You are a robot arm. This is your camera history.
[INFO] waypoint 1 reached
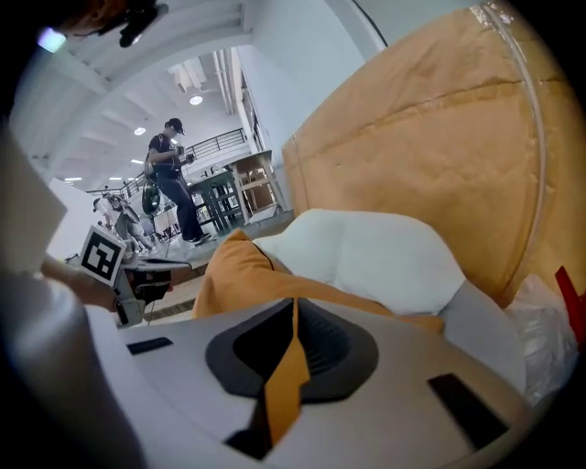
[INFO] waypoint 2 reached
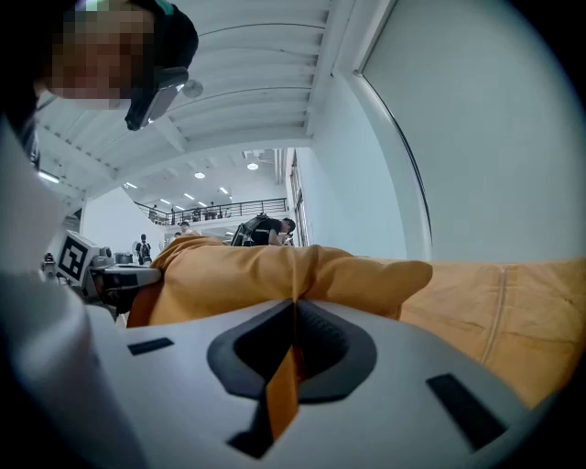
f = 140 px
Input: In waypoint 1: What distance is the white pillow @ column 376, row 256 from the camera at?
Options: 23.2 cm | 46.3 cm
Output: 23.2 cm
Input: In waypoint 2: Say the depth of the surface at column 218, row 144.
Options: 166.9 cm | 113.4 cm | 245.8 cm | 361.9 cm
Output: 166.9 cm
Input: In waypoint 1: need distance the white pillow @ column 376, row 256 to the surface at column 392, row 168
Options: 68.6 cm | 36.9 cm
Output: 36.9 cm
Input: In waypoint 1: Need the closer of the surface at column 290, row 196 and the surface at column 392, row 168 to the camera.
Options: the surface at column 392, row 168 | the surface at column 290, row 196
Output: the surface at column 392, row 168
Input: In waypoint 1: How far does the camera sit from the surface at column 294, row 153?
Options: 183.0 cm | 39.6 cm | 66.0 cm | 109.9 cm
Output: 109.9 cm
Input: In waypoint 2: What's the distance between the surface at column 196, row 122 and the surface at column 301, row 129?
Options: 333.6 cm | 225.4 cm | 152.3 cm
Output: 152.3 cm
